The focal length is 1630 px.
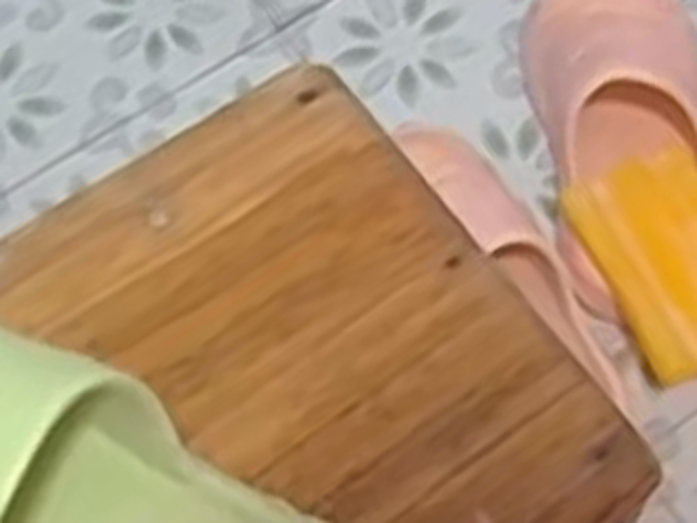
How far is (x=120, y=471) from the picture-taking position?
50.1cm

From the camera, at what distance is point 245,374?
1.813 feet

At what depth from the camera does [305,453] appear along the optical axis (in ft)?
1.757

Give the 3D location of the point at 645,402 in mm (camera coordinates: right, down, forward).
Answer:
(147, 70, 804)

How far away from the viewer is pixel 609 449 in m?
0.531

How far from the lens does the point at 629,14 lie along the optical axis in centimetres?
86.5

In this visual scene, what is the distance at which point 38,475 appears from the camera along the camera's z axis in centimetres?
50.4

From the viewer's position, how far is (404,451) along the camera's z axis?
1.765 ft

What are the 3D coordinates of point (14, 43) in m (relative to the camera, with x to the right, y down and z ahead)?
(-0.185, -0.121, 0.904)

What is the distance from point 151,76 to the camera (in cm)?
89.5

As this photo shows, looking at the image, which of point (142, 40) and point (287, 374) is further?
point (142, 40)

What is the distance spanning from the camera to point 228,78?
2.936 ft

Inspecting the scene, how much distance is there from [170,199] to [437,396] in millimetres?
120

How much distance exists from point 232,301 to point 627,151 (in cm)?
31.7

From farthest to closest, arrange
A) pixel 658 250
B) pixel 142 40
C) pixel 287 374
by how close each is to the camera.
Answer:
pixel 142 40
pixel 658 250
pixel 287 374

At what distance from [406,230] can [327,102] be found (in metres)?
0.057

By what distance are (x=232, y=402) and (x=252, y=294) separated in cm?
4.1

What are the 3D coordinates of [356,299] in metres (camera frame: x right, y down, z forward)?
(0.003, 0.013, 0.563)

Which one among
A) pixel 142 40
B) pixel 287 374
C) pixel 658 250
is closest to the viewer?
pixel 287 374

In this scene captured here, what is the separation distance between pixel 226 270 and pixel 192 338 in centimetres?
2.8

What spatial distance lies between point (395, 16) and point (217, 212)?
1.182 ft

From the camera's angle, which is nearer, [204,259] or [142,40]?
[204,259]
